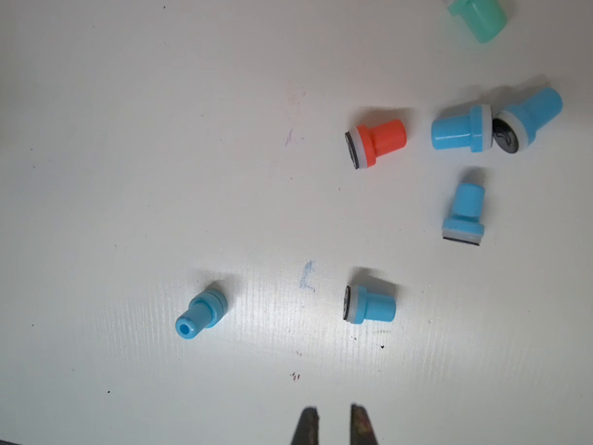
Q1. After turning this image a quarter turn clockwise, is the capped blue stamp @ <200, 314> above or below the green stamp @ <476, 6>?
A1. above

Q2. From the camera's perspective, if the gripper moves sideways to knock the green stamp @ <476, 6> aside, is the gripper side closest to the green stamp @ <476, 6> its left or right?
A2. right

Q3. If I push the capped blue stamp @ <200, 314> from its right side, will it move toward the centre or away from the centre of the photo?
A3. away from the centre

